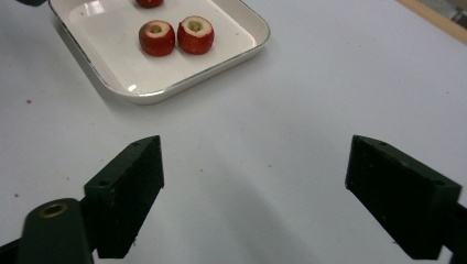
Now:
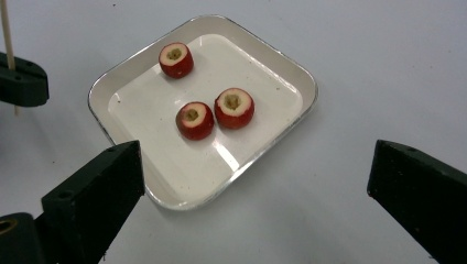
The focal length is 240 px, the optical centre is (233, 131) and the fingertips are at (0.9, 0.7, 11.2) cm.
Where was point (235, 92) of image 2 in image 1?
[198, 20]
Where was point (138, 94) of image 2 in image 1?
[104, 11]
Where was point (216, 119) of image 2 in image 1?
[177, 41]
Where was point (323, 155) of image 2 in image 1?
[266, 87]
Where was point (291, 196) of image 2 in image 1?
[233, 112]
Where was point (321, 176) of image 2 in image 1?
[261, 101]
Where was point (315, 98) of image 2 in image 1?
[267, 39]
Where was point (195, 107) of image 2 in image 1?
[160, 24]
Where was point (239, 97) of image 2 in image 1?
[201, 24]
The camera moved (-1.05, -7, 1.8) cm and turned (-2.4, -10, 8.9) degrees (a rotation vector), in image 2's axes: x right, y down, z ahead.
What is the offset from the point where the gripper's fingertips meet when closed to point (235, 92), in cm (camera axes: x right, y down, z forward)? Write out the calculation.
In image 1: (198, 20)
Lens distortion: small
Corrected for the turn = (198, 20) rotated by (2.4, 10, -8.9) degrees = (222, 13)
Parallax in y = 13 - 92 = -79 px
Pixels from centre = 13 - 131 = -118 px
Depth = (focal length × move down - pixels from centre × move ahead) / parallax = (240 × (-7) - (-118) × 1.8) / (-79) = (-1680 - (-212.4)) / (-79) = -1467.6 / (-79) = 18.6 cm
Right of the camera = (x - centre x) × depth / focal length = (235 - 233) × 18.6 / 240 = 0.2 cm
Down from the camera = (y - centre y) × depth / focal length = (92 - 131) × 18.6 / 240 = -3.0 cm
From the fingertips = (right, down, depth) - fingertips = (0.2, -3.0, 18.6) - (0.9, 0.7, 11.2) = (-0.7, -3.7, 7.4) cm
Between the fingers? no
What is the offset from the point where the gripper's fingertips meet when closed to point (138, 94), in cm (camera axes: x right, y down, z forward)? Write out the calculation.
In image 1: (104, 11)
Lens distortion: small
Corrected for the turn = (104, 11) rotated by (2.4, 10, -8.9) degrees = (136, 26)
Parallax in y = 26 - 94 = -68 px
Pixels from centre = 26 - 131 = -105 px
Depth = (focal length × move down - pixels from centre × move ahead) / parallax = (240 × (-7) - (-105) × 1.8) / (-68) = (-1680 - (-189)) / (-68) = -1491 / (-68) = 21.9 cm
Right of the camera = (x - centre x) × depth / focal length = (138 - 233) × 21.9 / 240 = -8.7 cm
Down from the camera = (y - centre y) × depth / focal length = (94 - 131) × 21.9 / 240 = -3.4 cm
From the fingertips = (right, down, depth) - fingertips = (-8.7, -3.4, 21.9) - (0.9, 0.7, 11.2) = (-9.6, -4.1, 10.7) cm
Between the fingers? no
